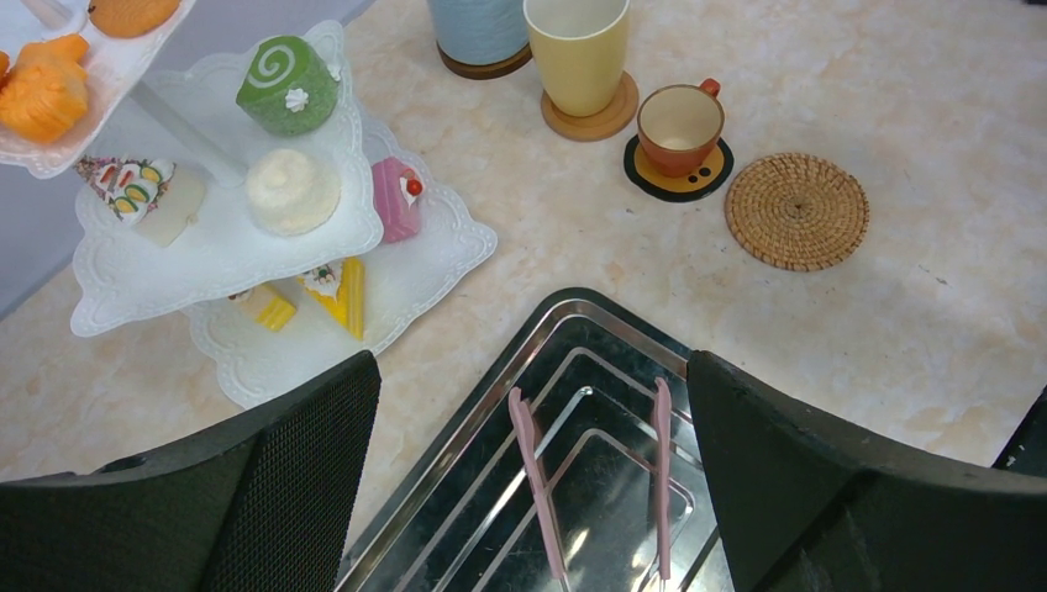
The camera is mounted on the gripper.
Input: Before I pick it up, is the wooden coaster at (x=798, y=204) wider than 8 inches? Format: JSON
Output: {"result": false}
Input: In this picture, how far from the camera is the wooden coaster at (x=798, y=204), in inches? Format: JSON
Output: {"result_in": 16.8}
